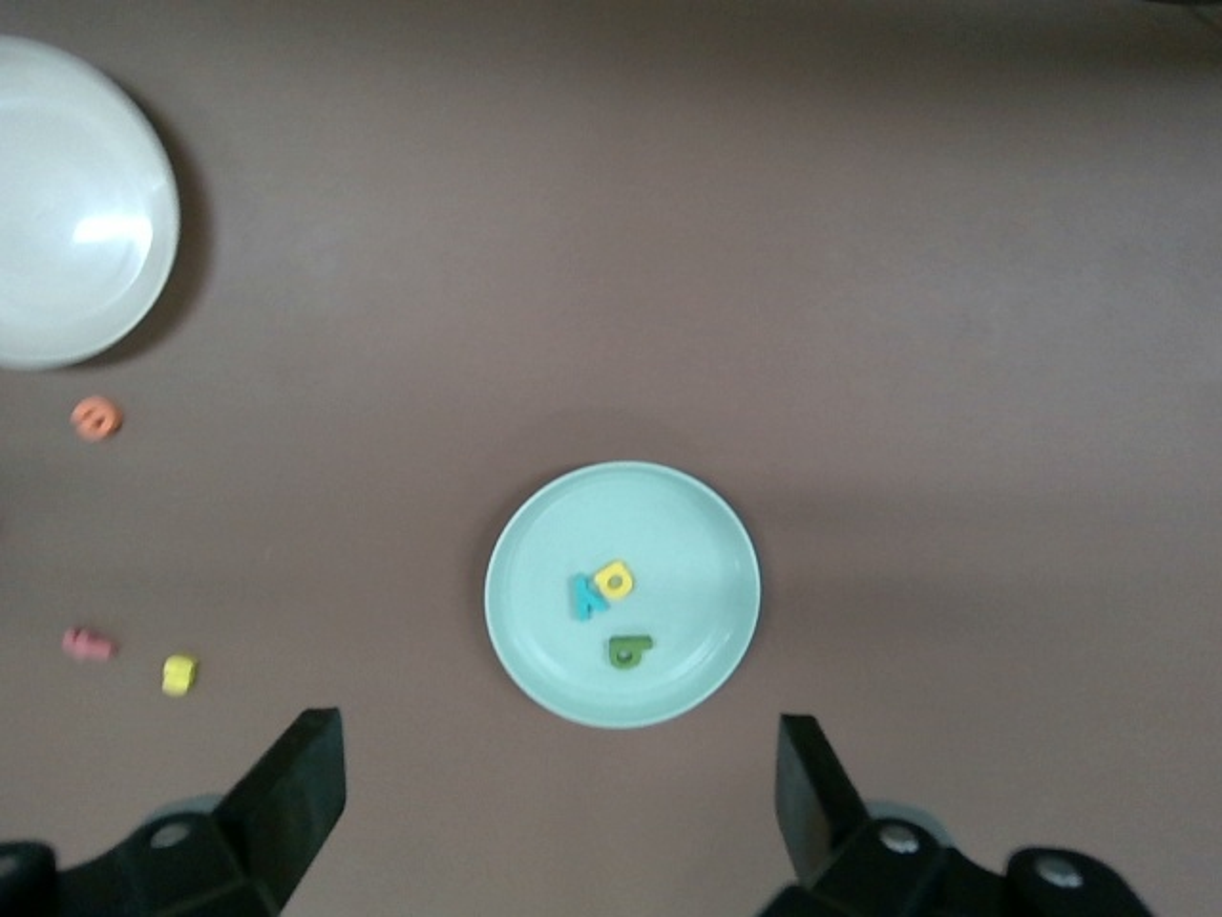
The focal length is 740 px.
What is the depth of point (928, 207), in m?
0.532
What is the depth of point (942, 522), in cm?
56.5
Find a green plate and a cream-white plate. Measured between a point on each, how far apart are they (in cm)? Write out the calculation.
Green plate: pixel (535, 574), depth: about 54.3 cm
Cream-white plate: pixel (77, 115), depth: about 48.3 cm
Gap across the image: about 42.9 cm
Depth gap = 54.3 - 48.3 = 6.0 cm
Distance = sqrt(gap across the image^2 + depth gap^2) = sqrt(42.9^2 + 6.0^2) = 43.3 cm
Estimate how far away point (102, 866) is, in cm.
10.4
